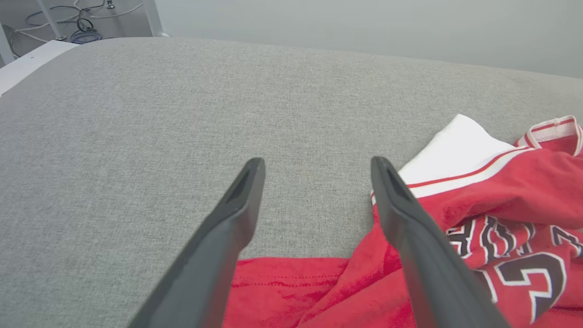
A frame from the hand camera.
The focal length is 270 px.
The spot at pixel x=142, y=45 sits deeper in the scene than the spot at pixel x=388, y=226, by thirty centimetres.
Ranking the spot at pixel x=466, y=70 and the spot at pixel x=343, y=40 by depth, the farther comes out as the spot at pixel x=343, y=40.
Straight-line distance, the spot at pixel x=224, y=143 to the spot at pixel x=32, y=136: eighteen centimetres.
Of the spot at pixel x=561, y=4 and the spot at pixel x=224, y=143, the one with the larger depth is the spot at pixel x=561, y=4.
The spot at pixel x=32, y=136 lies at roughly twenty-five centimetres from the camera.
